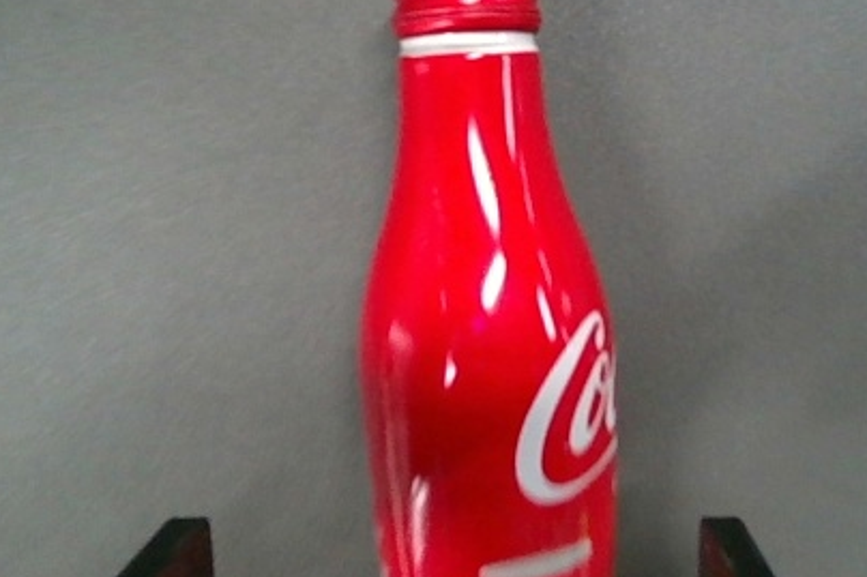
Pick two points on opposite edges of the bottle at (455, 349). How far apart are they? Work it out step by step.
True size ≈ 4.7 cm
Opposite edges: (360, 353), (611, 345)
Size in the image = √((611 − 360)² + (353 − 345)²) = 251 px
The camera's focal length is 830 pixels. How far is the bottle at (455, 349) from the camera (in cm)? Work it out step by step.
Depth = focal length × true size / size in the image = 830 × 4.7 / 251 = 15.5 cm
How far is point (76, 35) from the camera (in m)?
0.18
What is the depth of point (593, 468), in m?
0.15
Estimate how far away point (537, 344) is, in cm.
14.1
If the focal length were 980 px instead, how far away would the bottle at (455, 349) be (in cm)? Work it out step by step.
Depth = focal length × true size / size in the image = 980 × 4.7 / 251 = 18.4 cm
